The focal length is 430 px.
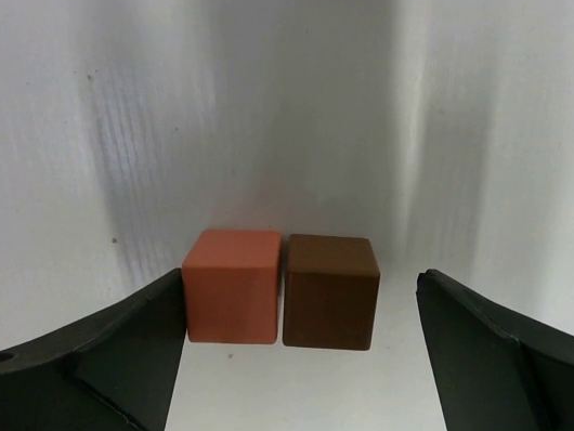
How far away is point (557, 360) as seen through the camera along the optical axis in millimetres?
70

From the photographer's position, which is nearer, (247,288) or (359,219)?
(247,288)

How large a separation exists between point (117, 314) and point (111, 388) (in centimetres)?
1.9

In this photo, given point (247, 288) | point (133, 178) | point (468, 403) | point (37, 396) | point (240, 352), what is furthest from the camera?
point (240, 352)

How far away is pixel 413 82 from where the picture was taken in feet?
0.458

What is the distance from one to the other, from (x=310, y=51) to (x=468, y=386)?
109mm

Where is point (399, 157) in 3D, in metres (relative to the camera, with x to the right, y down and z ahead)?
(0.039, -0.020, 0.148)

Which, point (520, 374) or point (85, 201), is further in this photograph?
point (85, 201)

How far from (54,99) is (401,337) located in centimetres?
15.6

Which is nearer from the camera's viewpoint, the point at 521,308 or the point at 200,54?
the point at 200,54

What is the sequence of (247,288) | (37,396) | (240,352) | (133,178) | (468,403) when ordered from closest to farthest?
(37,396) → (468,403) → (247,288) → (133,178) → (240,352)

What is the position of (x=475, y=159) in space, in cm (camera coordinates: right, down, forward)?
(6.7, -2.0, 14.7)

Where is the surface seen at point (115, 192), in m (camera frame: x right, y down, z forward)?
(-0.062, -0.008, 0.157)

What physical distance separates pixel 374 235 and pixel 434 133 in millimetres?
42

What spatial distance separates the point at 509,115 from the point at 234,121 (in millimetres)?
94

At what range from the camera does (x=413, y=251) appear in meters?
0.160

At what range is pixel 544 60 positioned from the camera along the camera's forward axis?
0.135 metres

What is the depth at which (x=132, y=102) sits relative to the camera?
0.480 feet

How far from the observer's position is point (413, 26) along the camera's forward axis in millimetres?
134

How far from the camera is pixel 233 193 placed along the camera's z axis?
0.155 meters

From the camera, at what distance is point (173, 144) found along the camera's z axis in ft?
0.494

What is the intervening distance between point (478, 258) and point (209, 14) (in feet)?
0.421

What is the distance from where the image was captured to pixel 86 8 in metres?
0.137
